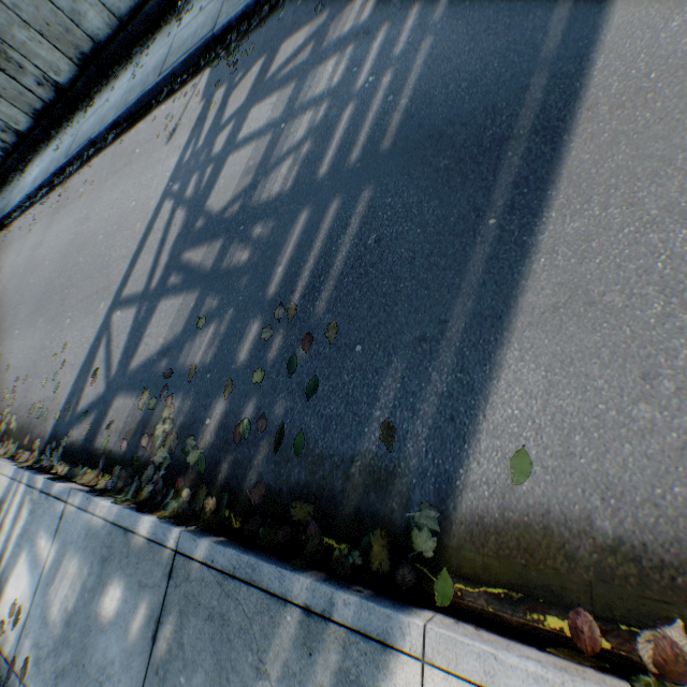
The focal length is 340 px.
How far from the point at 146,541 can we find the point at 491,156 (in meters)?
3.84

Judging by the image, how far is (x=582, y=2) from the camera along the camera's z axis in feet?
7.90

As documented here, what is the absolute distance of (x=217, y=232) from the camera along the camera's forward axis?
13.5 ft

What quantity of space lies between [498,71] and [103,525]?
496 centimetres

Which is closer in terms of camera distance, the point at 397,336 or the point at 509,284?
the point at 509,284

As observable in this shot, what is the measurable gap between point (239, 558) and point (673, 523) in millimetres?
2209

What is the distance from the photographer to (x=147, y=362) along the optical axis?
3.98 metres

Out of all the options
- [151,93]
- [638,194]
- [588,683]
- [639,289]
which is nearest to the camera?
[588,683]

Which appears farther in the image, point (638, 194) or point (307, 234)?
point (307, 234)

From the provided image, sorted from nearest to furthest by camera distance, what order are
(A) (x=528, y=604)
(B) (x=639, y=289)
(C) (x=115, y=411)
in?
(A) (x=528, y=604) < (B) (x=639, y=289) < (C) (x=115, y=411)

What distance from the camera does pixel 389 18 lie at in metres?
3.65

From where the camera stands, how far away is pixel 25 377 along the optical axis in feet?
20.0

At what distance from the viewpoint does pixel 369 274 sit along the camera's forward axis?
2.62 meters

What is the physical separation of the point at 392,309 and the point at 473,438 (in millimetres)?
1000

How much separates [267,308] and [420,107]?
2.18m

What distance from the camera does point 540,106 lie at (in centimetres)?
231

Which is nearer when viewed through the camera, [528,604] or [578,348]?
[528,604]

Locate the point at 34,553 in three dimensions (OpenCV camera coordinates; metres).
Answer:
(-3.16, 2.15, 3.52)

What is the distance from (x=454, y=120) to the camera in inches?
105

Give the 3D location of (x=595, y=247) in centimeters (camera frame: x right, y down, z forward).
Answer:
(135, -52, 184)

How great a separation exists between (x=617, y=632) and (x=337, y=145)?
388cm

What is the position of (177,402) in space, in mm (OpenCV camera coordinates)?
(-1644, 580, 3404)

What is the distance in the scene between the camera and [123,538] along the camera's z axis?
2.83m
